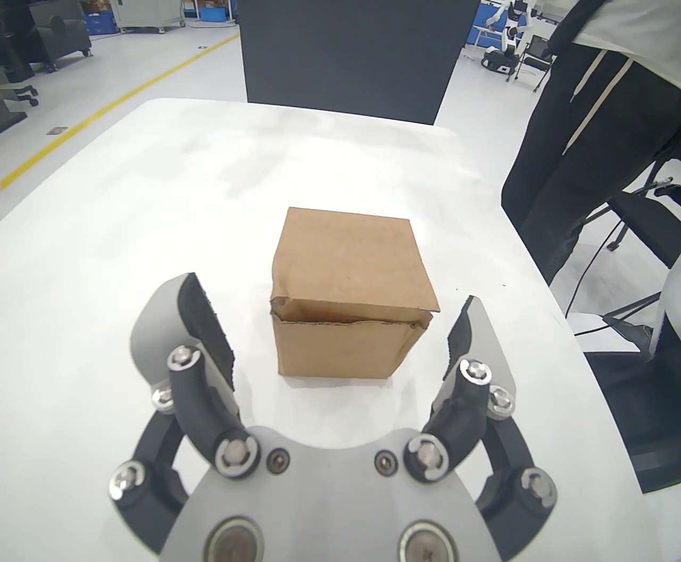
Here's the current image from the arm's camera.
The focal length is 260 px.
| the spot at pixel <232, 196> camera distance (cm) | 29 |
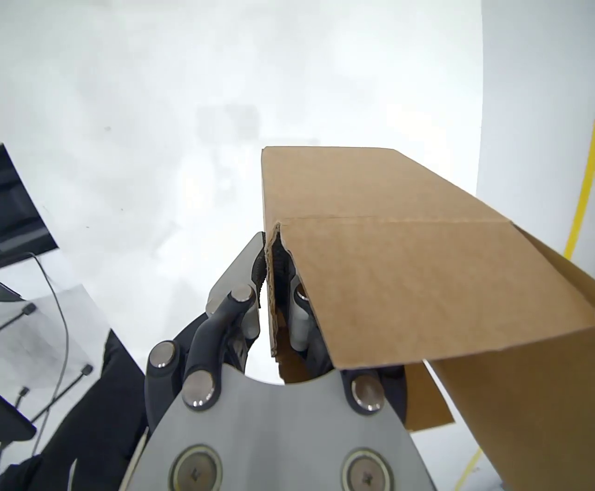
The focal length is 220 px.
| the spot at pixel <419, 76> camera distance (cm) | 26 |
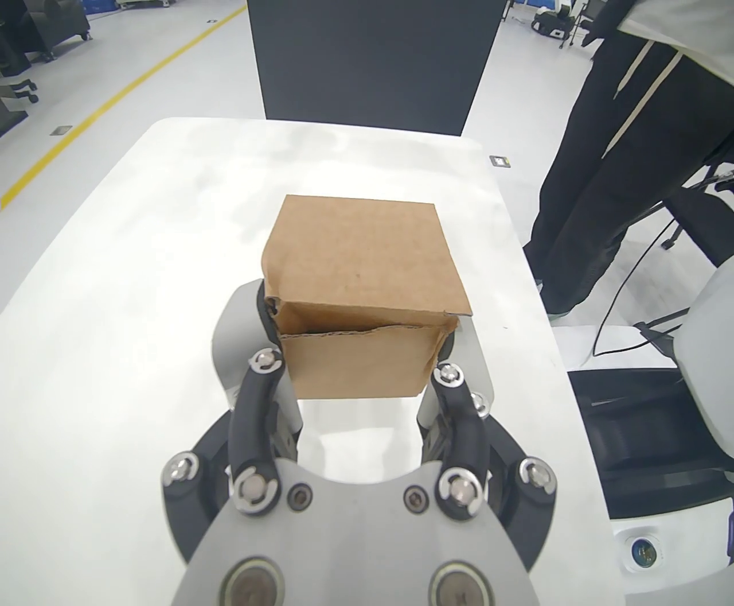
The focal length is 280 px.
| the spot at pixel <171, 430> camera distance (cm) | 21 |
